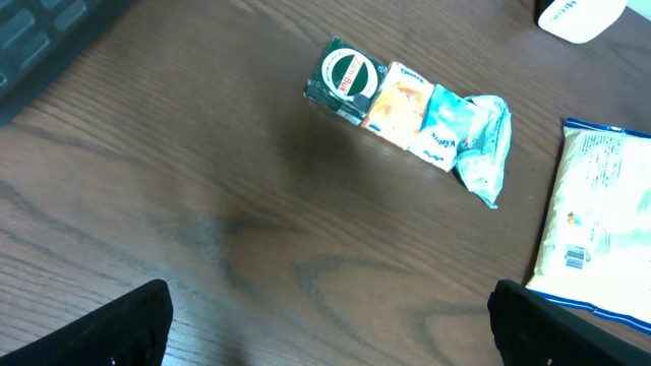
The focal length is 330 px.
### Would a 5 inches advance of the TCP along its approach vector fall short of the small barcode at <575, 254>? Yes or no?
Yes.

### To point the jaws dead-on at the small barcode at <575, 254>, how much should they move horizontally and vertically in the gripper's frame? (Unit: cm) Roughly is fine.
right: 26, down: 15

